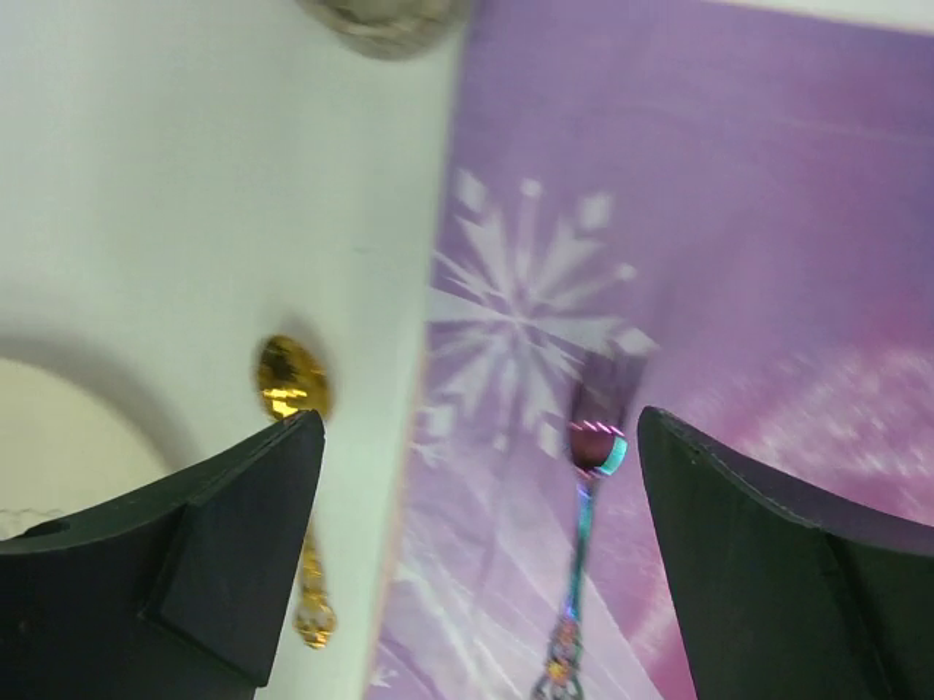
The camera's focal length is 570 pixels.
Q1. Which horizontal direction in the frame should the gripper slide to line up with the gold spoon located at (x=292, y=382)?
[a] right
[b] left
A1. b

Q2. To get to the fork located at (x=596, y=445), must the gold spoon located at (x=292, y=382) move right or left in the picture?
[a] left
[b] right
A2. b

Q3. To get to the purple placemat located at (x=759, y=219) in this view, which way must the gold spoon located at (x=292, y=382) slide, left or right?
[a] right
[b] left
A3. a

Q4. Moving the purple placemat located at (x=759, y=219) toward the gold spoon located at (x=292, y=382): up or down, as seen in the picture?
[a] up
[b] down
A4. b

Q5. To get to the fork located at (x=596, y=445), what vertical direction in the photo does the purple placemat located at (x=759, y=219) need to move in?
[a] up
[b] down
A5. b

